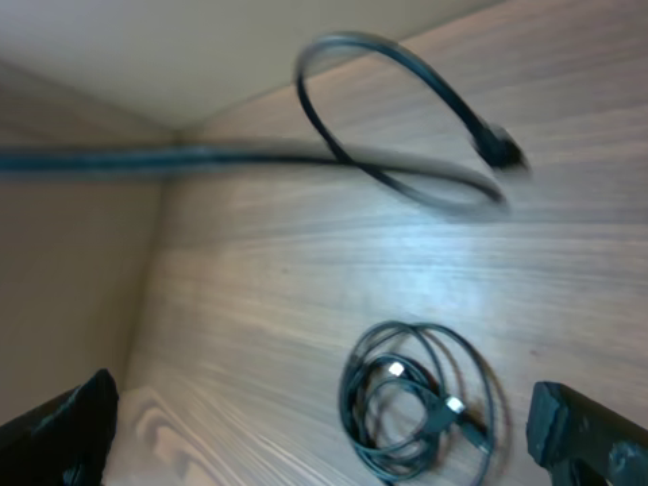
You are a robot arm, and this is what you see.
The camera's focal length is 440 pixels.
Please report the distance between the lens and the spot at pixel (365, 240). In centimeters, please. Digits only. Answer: 51
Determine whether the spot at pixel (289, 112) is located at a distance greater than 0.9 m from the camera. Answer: No
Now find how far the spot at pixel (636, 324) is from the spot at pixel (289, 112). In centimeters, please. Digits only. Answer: 54
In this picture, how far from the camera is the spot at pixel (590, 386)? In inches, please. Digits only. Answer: 13
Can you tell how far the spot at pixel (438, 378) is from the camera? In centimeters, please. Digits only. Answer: 41
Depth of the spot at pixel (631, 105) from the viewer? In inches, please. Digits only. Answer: 13
